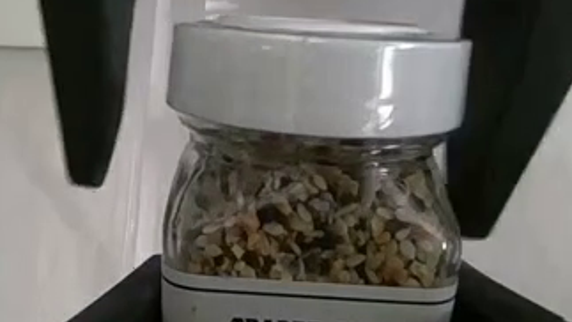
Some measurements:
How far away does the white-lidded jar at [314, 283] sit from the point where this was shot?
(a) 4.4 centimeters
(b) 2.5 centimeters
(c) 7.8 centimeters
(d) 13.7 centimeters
(c)

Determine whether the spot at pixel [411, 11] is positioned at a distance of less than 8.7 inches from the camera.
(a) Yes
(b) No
(b)

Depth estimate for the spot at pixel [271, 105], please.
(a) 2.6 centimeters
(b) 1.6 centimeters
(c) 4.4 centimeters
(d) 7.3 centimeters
(d)

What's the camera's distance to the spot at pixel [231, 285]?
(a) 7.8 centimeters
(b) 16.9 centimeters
(a)

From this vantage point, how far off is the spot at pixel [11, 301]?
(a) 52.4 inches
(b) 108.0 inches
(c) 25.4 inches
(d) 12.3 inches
(d)

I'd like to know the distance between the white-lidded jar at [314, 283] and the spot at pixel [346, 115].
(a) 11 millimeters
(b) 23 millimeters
(b)

